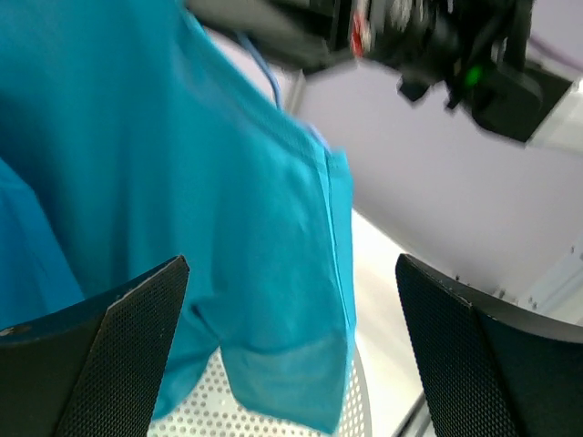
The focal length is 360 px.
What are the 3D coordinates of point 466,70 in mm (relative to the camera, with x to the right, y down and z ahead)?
(125, -110, 257)

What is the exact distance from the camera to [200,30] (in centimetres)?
17.4

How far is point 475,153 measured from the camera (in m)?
0.77

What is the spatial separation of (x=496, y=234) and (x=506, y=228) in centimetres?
2.6

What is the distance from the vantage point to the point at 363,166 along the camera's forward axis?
97.1 centimetres

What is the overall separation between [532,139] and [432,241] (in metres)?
0.66

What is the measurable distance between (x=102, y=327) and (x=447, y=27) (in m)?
0.27

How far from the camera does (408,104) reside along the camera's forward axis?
2.746 ft

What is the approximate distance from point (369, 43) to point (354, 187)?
0.82 metres

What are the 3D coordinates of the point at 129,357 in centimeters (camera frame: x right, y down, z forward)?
(-4.7, 3.9, 10.1)

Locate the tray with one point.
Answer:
(200, 410)

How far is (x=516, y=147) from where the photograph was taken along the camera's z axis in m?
0.72

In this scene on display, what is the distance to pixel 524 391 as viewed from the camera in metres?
0.07

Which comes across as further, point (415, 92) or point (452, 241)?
point (452, 241)

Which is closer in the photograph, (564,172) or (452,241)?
(564,172)

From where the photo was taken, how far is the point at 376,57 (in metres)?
0.25

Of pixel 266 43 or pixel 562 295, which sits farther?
pixel 562 295

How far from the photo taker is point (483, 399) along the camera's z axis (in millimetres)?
85

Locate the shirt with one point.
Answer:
(229, 181)
